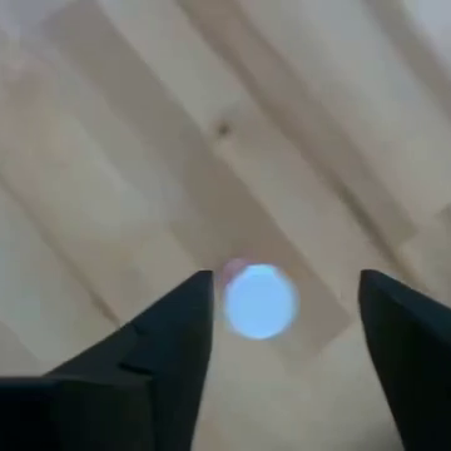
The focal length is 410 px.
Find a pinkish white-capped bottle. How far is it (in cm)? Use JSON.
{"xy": [261, 301], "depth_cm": 15.9}
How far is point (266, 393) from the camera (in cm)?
22.1
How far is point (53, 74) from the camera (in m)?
0.196
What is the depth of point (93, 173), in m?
0.201
